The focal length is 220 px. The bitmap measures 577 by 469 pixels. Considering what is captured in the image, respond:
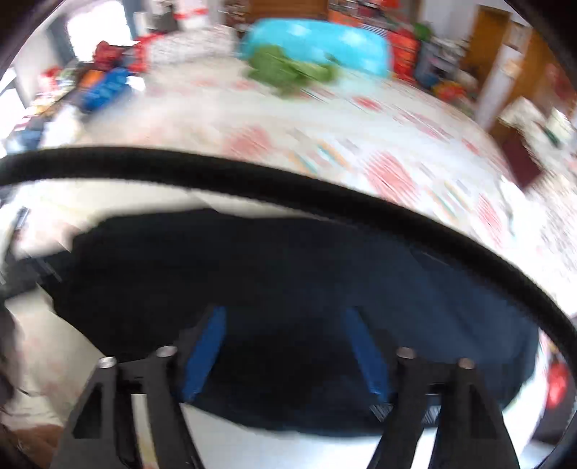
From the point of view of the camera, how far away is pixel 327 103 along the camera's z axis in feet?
0.895

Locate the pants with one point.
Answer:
(288, 271)

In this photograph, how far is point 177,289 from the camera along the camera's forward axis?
0.147 metres

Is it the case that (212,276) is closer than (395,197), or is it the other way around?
(212,276)

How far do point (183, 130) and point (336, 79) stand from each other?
0.299 metres

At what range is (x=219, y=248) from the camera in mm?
163

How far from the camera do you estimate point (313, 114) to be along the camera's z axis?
0.835 ft

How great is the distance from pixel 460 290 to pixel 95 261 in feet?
1.104

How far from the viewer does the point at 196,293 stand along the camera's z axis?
0.482ft

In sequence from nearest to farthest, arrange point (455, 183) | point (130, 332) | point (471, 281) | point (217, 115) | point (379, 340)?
point (379, 340) < point (130, 332) < point (471, 281) < point (455, 183) < point (217, 115)

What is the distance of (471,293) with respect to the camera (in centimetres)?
14.7

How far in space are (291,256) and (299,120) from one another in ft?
0.616

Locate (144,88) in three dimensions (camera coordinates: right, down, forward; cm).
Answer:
(-34.1, -38.9, 35.2)

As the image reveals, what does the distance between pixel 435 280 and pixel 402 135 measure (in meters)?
0.208

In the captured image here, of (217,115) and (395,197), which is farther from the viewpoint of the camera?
(217,115)

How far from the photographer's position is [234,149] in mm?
217

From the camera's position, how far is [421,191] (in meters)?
0.199

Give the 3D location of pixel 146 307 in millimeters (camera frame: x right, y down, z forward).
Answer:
(-104, 44, 139)

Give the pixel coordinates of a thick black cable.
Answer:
(288,188)
